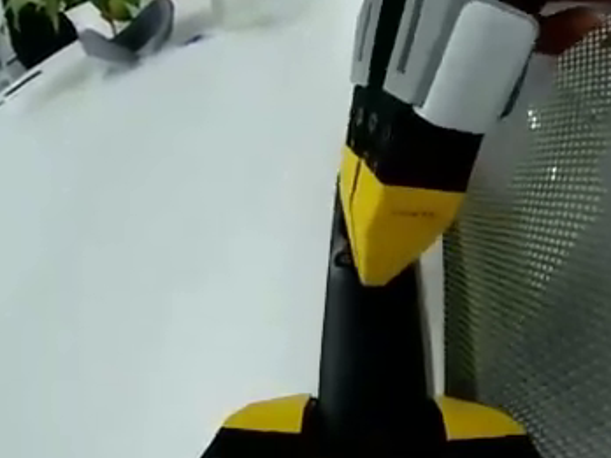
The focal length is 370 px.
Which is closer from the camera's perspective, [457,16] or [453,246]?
[457,16]

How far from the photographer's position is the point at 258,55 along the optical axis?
0.426 metres

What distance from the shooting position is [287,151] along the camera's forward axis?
25.7cm

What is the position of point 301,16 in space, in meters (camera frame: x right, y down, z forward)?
(-0.021, -0.359, 0.560)

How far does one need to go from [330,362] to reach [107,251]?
0.535 feet

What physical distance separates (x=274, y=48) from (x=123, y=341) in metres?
0.398

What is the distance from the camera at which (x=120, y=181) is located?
265 millimetres

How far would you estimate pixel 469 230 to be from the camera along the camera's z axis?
0.550 ft

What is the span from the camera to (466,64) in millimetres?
60

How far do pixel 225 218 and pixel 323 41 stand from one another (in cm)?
32.9

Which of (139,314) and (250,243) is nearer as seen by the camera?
(139,314)

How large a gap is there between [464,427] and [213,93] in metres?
0.359

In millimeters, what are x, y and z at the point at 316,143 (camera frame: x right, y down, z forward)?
(7, -61, 259)

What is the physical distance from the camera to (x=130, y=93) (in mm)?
405

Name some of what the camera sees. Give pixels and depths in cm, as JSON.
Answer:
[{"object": "long black slab", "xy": [373, 367], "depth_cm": 11.5}]

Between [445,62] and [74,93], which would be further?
[74,93]

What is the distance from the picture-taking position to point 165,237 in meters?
0.212

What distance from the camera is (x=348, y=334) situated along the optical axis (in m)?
0.128
